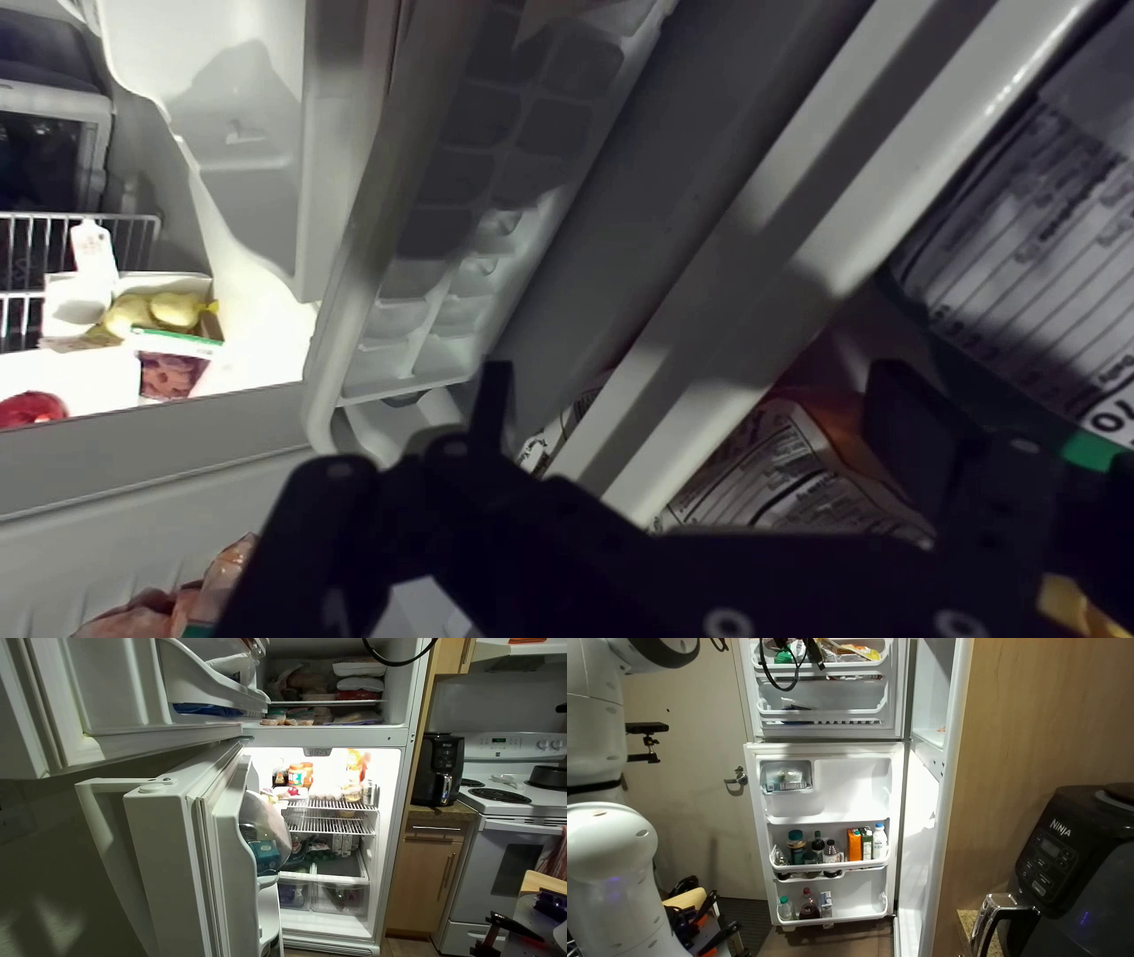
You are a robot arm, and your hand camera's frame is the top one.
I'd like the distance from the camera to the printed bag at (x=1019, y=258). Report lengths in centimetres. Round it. about 13 centimetres
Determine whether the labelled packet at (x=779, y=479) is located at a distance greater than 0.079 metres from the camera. yes
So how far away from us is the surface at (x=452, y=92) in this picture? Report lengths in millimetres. about 280 millimetres
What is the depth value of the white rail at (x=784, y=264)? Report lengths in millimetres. about 170 millimetres
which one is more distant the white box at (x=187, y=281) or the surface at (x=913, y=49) the white box at (x=187, y=281)
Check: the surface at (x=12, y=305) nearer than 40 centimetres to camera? no
